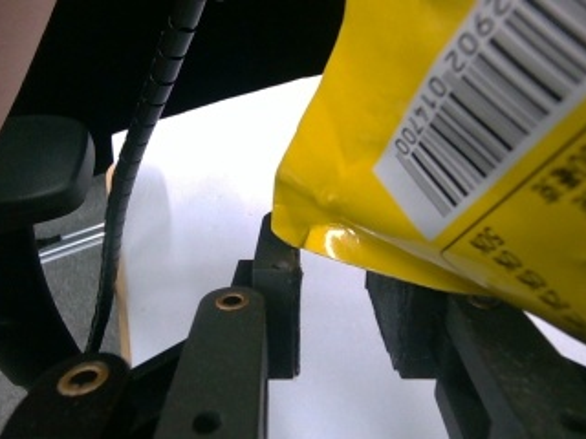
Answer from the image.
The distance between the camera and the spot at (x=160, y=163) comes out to 32 cm.
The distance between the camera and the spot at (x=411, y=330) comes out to 8 cm.
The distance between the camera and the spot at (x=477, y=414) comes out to 7 cm.
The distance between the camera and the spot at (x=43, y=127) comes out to 25 cm.
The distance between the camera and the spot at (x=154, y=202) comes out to 29 cm.
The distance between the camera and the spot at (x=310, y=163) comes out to 8 cm.
